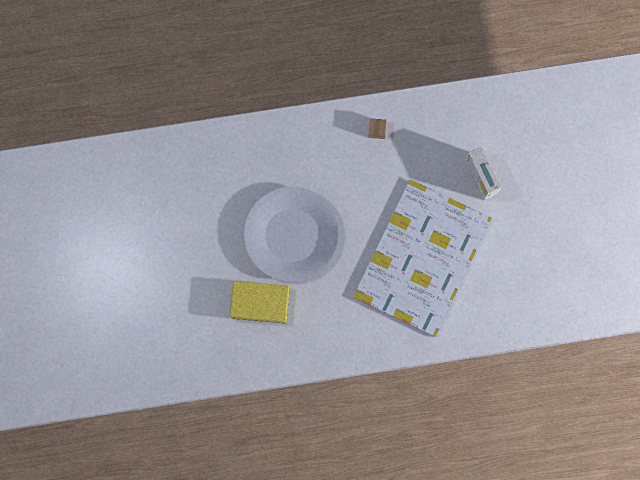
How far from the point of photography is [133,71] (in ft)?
10.686

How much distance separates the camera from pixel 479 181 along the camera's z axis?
2.492 m

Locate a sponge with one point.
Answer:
[259,302]

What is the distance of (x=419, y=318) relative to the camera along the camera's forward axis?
8.173ft

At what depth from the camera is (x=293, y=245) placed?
2521mm

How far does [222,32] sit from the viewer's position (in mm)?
3268

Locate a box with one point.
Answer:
[482,173]

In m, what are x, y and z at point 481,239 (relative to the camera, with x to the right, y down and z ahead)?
(0.295, -0.001, 2.512)

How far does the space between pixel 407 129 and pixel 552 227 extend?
323 millimetres

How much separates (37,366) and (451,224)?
0.798m

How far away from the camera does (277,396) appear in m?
3.135

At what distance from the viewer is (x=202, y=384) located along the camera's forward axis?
2489 millimetres

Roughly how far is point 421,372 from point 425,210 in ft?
2.343

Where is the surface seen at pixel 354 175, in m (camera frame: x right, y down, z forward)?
(0.064, -0.119, 2.543)

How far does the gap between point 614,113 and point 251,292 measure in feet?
2.465

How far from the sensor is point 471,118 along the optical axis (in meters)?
2.556
